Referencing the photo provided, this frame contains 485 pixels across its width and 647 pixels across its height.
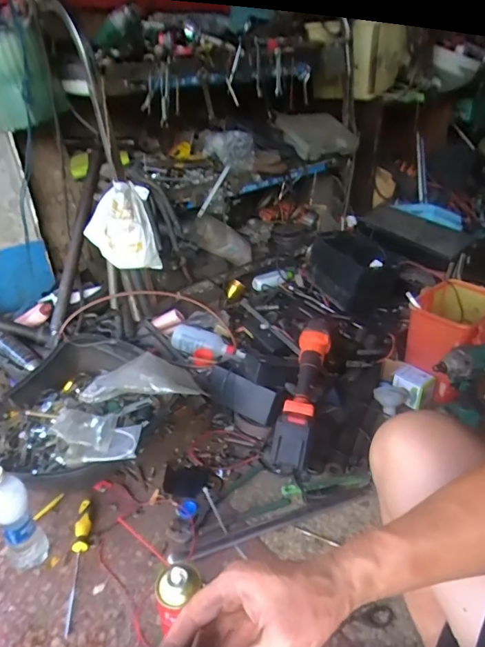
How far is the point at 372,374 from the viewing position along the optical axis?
3.867ft

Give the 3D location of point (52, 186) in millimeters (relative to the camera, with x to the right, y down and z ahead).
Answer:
(-630, -454, 1456)

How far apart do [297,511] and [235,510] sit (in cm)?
12.3

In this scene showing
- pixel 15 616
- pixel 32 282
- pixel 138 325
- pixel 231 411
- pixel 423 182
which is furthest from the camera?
pixel 423 182

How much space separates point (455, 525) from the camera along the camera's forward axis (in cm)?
34.9

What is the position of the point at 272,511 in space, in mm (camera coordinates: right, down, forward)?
(59, 372, 869)

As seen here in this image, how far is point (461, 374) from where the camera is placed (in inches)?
34.85

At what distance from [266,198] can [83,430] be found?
1307 mm

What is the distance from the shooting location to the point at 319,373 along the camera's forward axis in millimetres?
1114

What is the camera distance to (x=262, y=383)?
1.021 m

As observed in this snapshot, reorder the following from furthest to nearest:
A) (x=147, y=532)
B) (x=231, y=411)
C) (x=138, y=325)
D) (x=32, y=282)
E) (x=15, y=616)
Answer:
(x=32, y=282) → (x=138, y=325) → (x=231, y=411) → (x=147, y=532) → (x=15, y=616)

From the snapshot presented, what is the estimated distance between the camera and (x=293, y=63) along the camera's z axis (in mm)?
1241

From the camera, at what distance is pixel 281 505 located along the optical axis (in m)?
0.878

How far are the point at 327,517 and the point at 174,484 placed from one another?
0.323 meters

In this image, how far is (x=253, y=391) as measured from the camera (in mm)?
1033

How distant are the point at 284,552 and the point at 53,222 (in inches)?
49.58

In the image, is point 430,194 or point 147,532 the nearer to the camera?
point 147,532

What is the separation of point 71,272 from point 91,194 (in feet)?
0.763

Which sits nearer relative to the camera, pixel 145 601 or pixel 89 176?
pixel 145 601

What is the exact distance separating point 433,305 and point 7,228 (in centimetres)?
125.9

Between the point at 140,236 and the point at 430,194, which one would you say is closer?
the point at 140,236

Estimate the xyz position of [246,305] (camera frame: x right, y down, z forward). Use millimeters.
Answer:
(13, -54, 1306)

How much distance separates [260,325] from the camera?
1195mm
